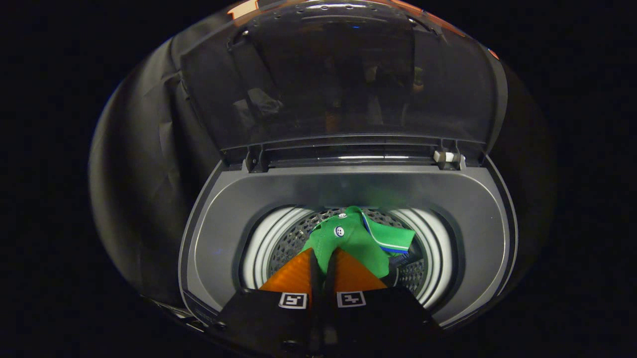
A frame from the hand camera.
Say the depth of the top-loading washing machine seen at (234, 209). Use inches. The top-loading washing machine seen at (234, 209) sits about 6.4 inches away.
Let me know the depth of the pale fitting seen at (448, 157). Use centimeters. Roughly 12.0 centimeters.
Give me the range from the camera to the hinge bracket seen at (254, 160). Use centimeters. The hinge bracket seen at (254, 160) sits about 15.9 centimeters away.
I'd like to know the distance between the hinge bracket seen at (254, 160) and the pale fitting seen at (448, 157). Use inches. Approximately 7.7 inches.
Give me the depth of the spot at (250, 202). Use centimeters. Around 17.5 centimeters.
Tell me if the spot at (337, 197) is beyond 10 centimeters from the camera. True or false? true
